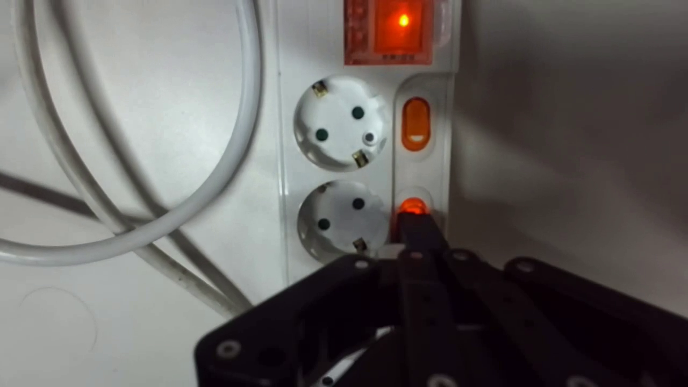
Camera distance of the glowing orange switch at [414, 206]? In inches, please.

That's 6.6 inches.

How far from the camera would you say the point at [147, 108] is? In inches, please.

7.4 inches, roughly.

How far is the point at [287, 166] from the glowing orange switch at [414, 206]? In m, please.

Best guess: 0.056 meters.

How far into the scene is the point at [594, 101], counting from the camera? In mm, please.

I'd say 197 millimeters.

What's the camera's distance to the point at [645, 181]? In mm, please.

Close to 207 millimeters.

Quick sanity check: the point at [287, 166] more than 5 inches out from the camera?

yes

